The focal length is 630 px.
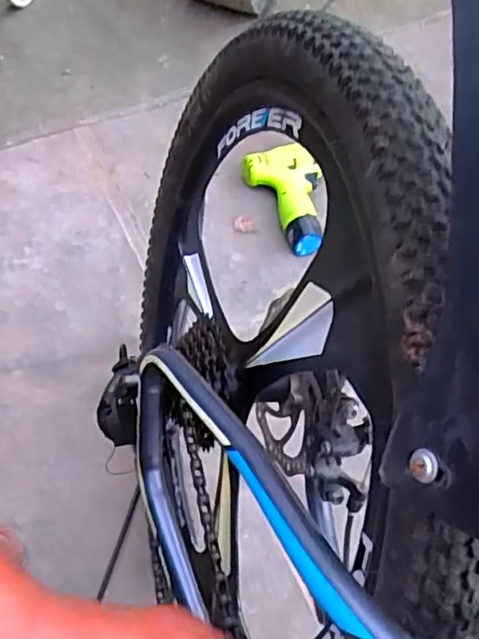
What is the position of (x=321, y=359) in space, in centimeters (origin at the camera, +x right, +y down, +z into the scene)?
(4.9, 2.4, 38.9)

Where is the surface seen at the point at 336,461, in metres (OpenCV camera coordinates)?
(0.069, 0.103, 0.466)

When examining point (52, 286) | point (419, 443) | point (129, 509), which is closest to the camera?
point (419, 443)

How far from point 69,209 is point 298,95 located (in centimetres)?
61.6

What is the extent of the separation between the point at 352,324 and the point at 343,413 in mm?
131

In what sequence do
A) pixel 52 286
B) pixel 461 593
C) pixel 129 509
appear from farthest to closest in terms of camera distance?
pixel 52 286 → pixel 129 509 → pixel 461 593

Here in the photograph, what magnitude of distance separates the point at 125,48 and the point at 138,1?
0.103m

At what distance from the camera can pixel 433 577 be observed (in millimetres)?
268

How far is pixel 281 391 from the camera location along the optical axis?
518 mm

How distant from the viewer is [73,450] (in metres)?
0.740

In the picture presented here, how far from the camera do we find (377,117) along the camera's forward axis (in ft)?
0.993

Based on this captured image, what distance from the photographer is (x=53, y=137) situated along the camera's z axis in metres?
0.986

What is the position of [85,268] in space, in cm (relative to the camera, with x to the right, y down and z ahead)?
(-22.1, -7.3, 87.8)

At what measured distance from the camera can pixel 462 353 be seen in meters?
0.216

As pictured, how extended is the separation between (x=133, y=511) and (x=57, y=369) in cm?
21.2

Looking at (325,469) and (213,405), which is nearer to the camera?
(213,405)

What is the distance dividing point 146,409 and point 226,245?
460 mm

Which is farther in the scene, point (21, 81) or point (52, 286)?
point (21, 81)

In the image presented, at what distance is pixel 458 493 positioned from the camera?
8.58 inches

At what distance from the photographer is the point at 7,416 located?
2.490ft

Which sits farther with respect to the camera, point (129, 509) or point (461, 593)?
point (129, 509)

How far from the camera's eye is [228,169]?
0.938 meters

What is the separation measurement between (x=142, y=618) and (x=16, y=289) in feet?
2.186
